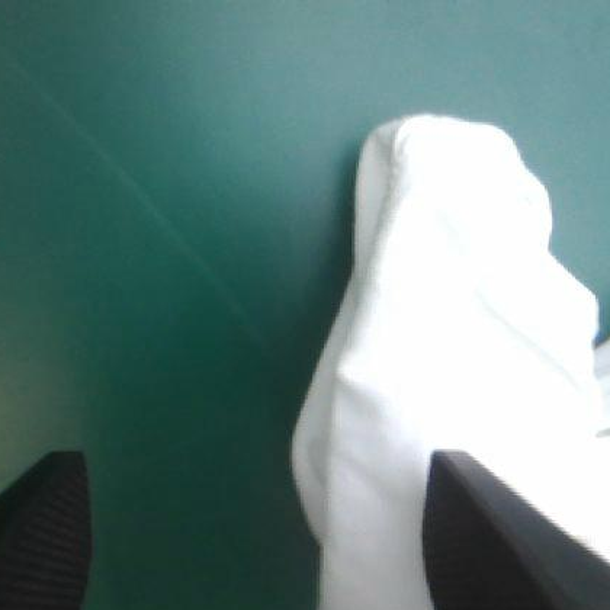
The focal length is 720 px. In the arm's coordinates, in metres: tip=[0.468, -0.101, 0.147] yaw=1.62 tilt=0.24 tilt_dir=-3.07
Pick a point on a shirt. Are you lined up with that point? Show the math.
Shirt: pixel (450, 376)
Spot straight below the gripper: (261, 399)
Offset right in the picture ≈ 0.037 m
Offset up in the picture ≈ 0.016 m
Picture right, in the arm's axes = (cos(yaw), sin(yaw)) = (cos(1.62), sin(1.62)) = (-0.049, 0.999)
Picture up, in the arm's axes = (-sin(yaw), cos(yaw)) = (-0.999, -0.049)
Move = offset right × picture right + offset up × picture up = 0.037 × (-0.049, 0.999) + 0.016 × (-0.999, -0.049) = (-0.018, 0.036) m
Target = tip + move = (0.468, -0.101) + (-0.018, 0.036) = (0.450, -0.065) m
Length of the move = √((-0.018)² + 0.036²) = 0.040 m
Lined up (within 0.02 m)? 0.040 ≥ 0.02, so no
